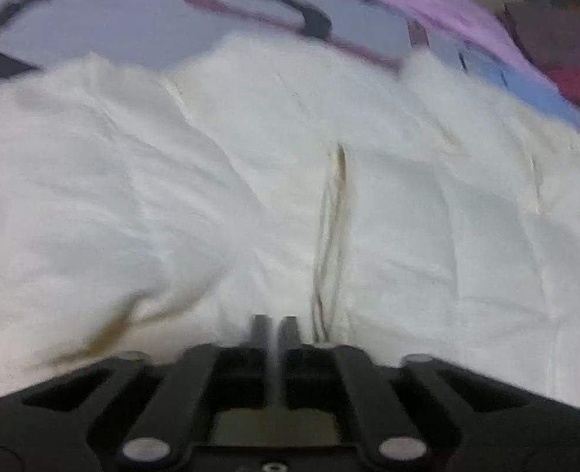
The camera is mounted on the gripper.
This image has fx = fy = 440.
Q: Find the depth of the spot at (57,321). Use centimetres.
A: roughly 12.5 centimetres
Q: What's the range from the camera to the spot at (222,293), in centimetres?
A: roughly 15.9 centimetres
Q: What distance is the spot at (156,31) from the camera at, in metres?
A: roughly 0.294 metres
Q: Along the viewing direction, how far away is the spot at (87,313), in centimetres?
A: roughly 12.9 centimetres
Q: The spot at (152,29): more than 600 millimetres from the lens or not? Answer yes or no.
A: no
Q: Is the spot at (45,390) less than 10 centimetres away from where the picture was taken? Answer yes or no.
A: yes
